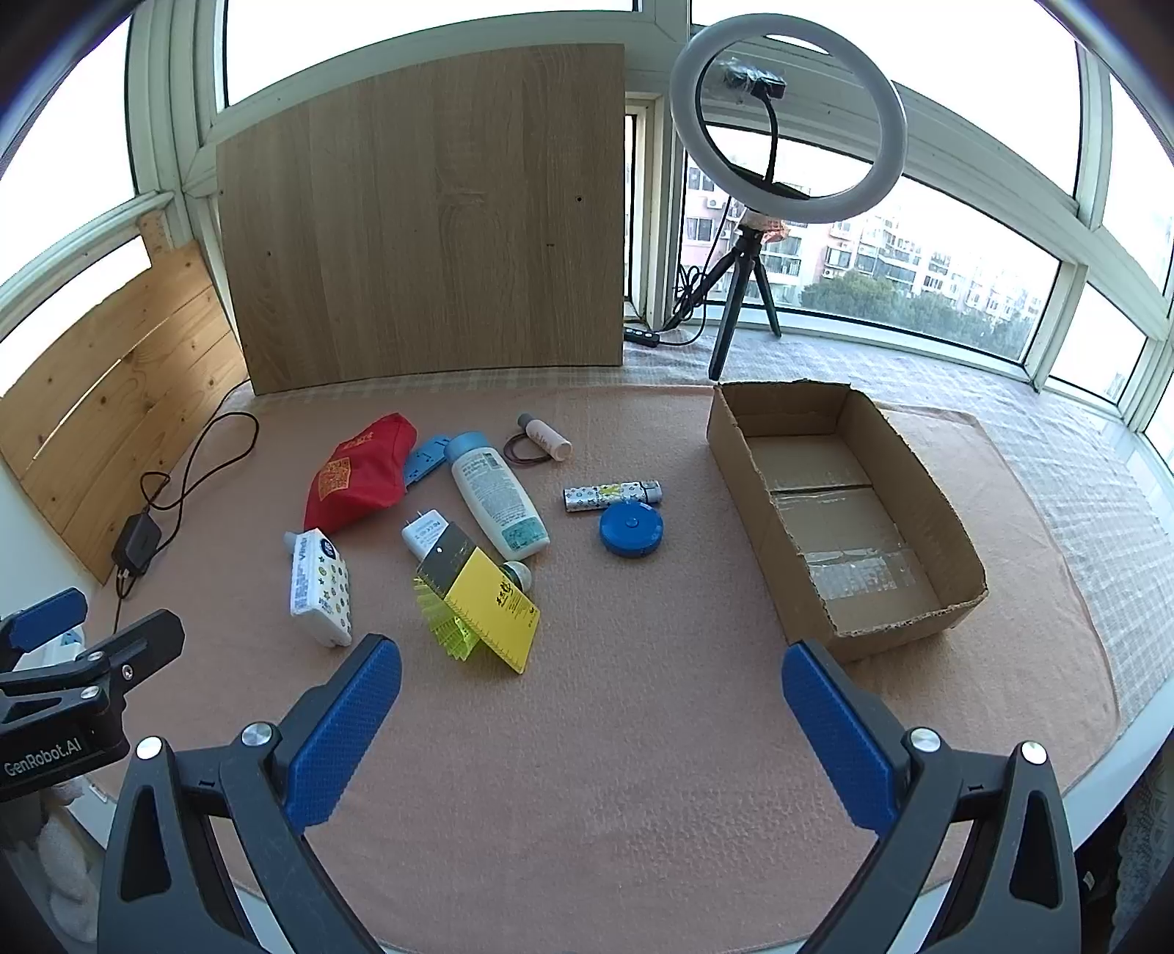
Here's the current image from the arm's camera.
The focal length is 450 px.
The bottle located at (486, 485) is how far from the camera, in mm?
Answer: Estimated at 359 millimetres.
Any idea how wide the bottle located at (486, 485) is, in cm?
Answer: roughly 4.4 centimetres
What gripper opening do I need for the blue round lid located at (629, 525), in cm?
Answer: Roughly 4.8 centimetres.
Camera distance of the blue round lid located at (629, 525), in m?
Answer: Depth: 0.347 metres.
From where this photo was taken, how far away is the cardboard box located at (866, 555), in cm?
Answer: Maybe 33.1 centimetres.
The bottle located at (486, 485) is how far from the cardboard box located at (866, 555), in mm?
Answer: roughly 323 millimetres
